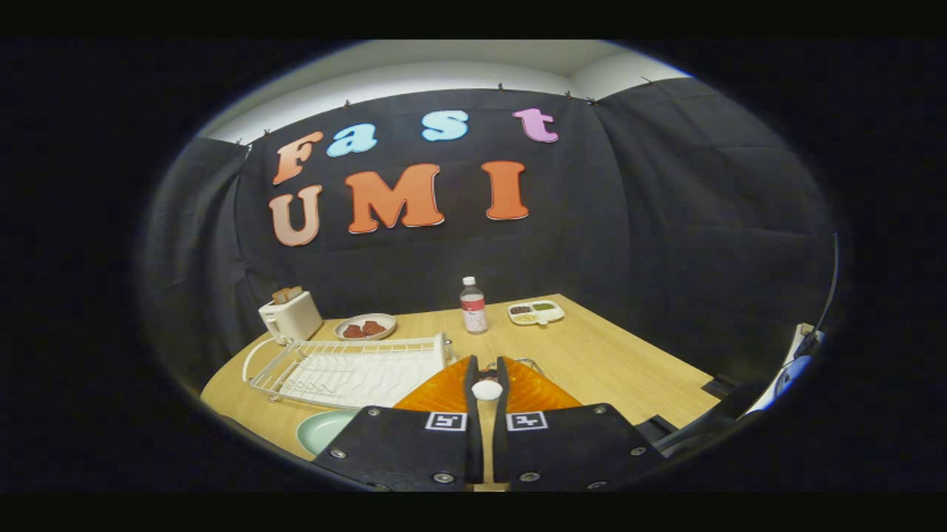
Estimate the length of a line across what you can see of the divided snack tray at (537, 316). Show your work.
Actual span: about 16.6 cm
Edges: (508, 314), (562, 310)
Apparent span = sqrt((562 - 508)^2 + (314 - 310)^2) = 54 px
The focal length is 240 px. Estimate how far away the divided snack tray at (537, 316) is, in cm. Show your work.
Depth = focal length * actual span / apparent span = 240 * 16.6 / 54 = 73.8 cm
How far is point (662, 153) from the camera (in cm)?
54.1
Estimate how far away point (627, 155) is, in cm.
70.9
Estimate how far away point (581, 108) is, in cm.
73.9
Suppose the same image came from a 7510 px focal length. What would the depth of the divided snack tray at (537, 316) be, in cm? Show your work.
Depth = focal length * actual span / apparent span = 7510 * 16.6 / 54 = 2308.6 cm
